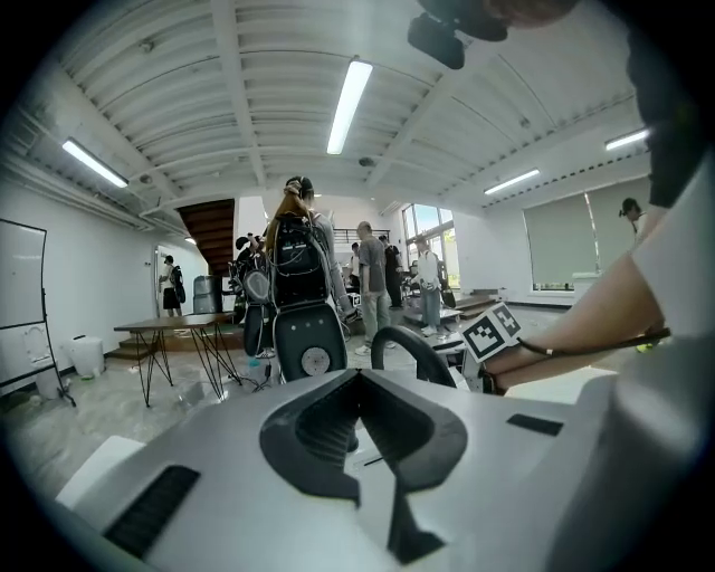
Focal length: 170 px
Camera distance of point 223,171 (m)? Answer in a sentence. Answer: The camera sees point 223,171 at a depth of 2.027 m.
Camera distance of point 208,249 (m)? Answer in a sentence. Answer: The camera sees point 208,249 at a depth of 3.396 m.
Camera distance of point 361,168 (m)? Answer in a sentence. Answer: The camera sees point 361,168 at a depth of 2.597 m.
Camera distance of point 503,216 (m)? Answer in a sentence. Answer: The camera sees point 503,216 at a depth of 3.665 m.
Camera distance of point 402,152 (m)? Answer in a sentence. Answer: The camera sees point 402,152 at a depth of 2.189 m.
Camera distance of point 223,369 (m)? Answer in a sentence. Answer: The camera sees point 223,369 at a depth of 1.682 m.
